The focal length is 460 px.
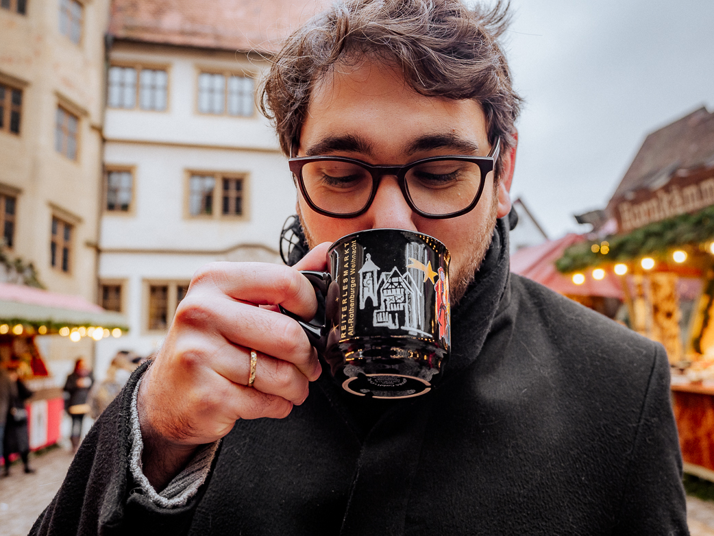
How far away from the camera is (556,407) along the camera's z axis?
125cm

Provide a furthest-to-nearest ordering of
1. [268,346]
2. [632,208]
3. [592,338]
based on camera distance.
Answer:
[632,208]
[592,338]
[268,346]

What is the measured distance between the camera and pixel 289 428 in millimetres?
1249

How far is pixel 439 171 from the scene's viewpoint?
3.74 ft

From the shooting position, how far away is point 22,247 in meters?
10.7

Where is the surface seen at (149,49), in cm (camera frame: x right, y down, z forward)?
(-644, -678, 1418)

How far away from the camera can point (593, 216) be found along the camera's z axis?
8.42 m

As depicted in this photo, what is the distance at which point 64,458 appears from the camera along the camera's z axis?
25.0ft

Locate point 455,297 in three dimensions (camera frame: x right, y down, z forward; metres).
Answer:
(0.26, 0.08, 1.19)

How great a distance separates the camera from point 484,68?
4.04 ft

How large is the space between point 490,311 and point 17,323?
680cm

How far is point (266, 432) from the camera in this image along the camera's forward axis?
1243 mm

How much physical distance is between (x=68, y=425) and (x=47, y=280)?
350 centimetres

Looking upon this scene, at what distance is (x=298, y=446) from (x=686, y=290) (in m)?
9.86

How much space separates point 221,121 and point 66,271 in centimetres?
622

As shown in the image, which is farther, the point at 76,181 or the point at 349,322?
the point at 76,181

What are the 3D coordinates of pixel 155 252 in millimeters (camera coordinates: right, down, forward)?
(-5962, -455, 13477)

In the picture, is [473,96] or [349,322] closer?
[349,322]

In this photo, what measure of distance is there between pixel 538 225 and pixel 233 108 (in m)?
13.3

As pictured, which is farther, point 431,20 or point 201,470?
point 431,20

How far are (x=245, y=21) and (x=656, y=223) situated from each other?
565 inches

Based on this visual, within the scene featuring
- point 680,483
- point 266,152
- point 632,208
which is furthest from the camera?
point 266,152

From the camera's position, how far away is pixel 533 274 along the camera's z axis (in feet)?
21.8
